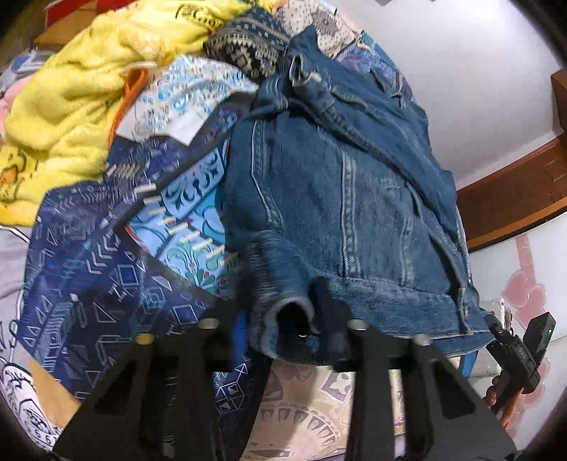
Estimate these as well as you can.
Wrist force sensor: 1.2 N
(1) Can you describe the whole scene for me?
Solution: A dark blue denim garment with visible seams lies across a jumble of printed fabrics, with a bright yellow cloth at the upper left. Blurry dark gripper fingers reach in from the bottom edge, and another dark device with cables shows at the right. A pale surface and a strip of brown wood are visible at the upper right.
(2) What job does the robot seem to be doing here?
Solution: Handling or folding a garment.
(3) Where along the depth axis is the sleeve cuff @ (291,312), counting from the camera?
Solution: 9.9 cm
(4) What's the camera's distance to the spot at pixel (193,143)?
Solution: 16.5 cm
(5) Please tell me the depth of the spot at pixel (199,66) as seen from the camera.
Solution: 20.0 cm
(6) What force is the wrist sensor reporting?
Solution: The wrist sensor is reporting a force of 1.2 N.
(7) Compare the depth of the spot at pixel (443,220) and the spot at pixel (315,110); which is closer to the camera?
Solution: the spot at pixel (315,110)
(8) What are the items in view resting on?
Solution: They are lying on a layer of patterned fabric, much of it dark blue with small printed designs.
